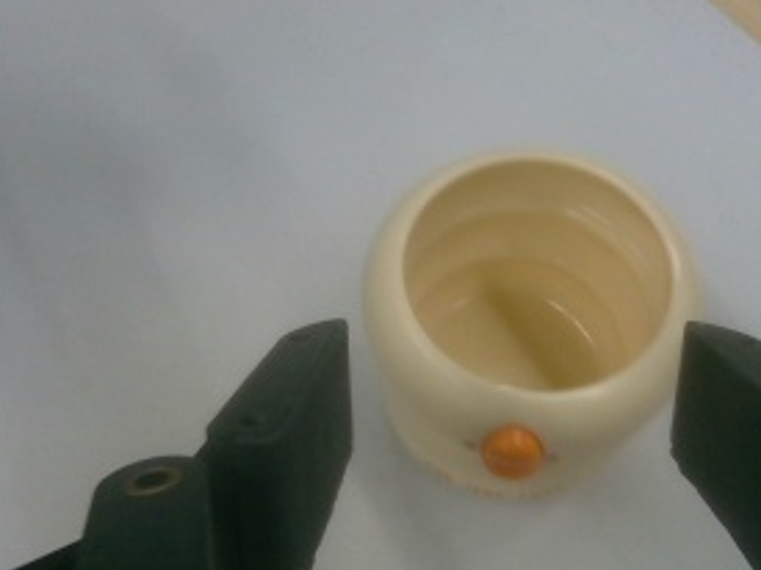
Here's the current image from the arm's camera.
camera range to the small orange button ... 16cm
